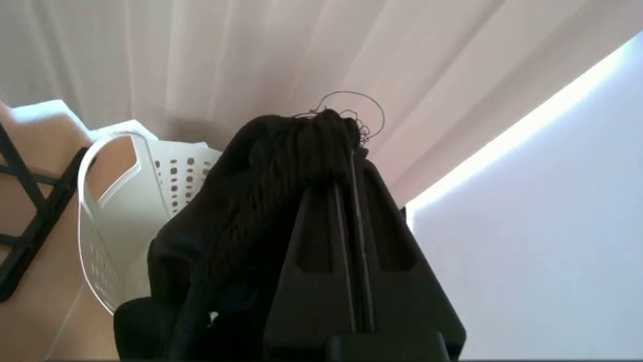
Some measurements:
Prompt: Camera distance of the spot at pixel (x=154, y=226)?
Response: 78.5 centimeters.

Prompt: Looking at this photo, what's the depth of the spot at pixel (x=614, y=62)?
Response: Maybe 65.1 centimeters.

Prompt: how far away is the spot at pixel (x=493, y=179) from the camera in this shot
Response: Somewhere near 83.2 centimeters.

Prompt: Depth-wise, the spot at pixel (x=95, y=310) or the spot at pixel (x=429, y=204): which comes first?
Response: The spot at pixel (x=95, y=310) is closest.

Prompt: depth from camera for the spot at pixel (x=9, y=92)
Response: It's about 83.1 centimeters away.

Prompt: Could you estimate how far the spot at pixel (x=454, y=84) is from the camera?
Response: Around 74.8 centimeters.

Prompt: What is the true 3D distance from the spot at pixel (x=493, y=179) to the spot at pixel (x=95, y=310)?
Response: About 96.5 centimeters, straight-line.

